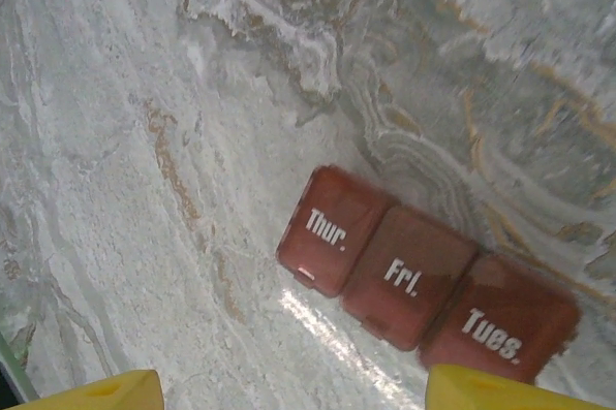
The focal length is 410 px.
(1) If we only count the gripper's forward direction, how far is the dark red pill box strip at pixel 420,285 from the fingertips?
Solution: About 32 mm, forward only.
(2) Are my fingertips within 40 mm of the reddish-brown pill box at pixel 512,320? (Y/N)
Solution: N
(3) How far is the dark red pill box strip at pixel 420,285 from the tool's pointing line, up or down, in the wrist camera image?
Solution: Jog 7 mm up.
